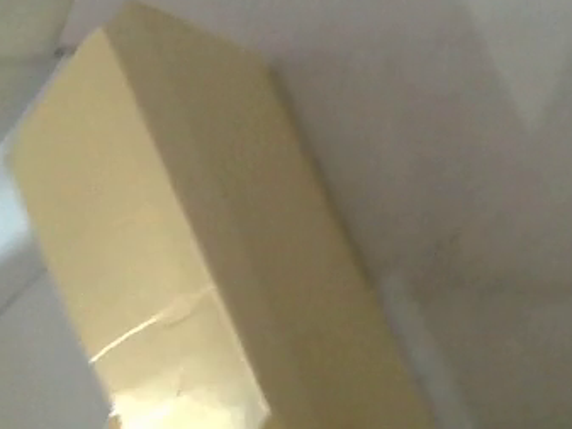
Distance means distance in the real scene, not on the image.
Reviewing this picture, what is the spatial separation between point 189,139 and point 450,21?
46mm

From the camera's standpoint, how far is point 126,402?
106 millimetres

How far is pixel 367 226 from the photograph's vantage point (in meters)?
0.124

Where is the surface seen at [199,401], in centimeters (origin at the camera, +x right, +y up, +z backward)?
(-1.2, -2.7, -9.5)

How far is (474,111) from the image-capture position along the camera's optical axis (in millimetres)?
107

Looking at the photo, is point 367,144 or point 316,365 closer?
point 316,365

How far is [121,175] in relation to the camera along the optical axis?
0.320 feet

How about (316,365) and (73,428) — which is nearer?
(316,365)

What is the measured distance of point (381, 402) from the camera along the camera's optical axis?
0.360ft

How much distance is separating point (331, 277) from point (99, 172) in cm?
4.3

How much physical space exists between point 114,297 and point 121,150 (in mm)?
23

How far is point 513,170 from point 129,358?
67mm

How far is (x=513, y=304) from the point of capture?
107mm

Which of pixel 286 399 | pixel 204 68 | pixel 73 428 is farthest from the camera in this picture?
pixel 73 428

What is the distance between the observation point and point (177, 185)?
9.3 cm

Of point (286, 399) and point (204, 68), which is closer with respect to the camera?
point (286, 399)

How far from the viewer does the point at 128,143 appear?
0.314 feet

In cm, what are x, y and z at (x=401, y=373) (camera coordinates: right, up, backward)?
(2.1, -2.9, -12.0)

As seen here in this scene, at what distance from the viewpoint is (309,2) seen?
0.126m

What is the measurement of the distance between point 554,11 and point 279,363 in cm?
6.5

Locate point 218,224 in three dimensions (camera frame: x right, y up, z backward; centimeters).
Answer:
(-1.0, -0.2, -9.7)

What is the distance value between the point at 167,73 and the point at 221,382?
47mm

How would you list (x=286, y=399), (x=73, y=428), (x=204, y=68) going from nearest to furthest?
(x=286, y=399)
(x=204, y=68)
(x=73, y=428)
